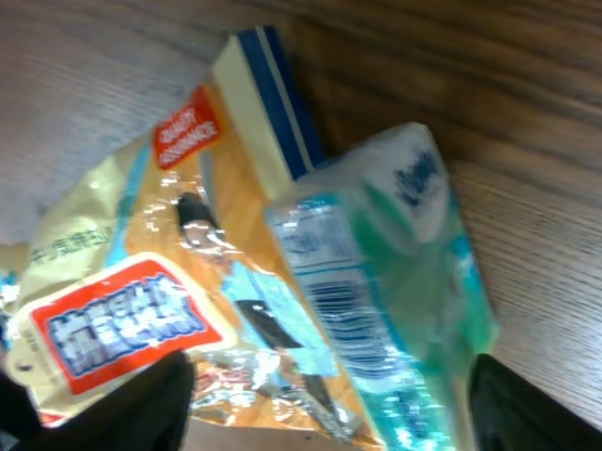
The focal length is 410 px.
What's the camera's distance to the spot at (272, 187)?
~4.5 inches
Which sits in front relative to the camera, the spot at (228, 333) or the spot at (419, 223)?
the spot at (419, 223)
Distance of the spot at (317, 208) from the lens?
~3.0 inches
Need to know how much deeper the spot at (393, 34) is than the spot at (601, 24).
~0.8 inches
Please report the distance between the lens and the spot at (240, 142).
~4.4 inches
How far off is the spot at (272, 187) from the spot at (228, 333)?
~2.5 inches
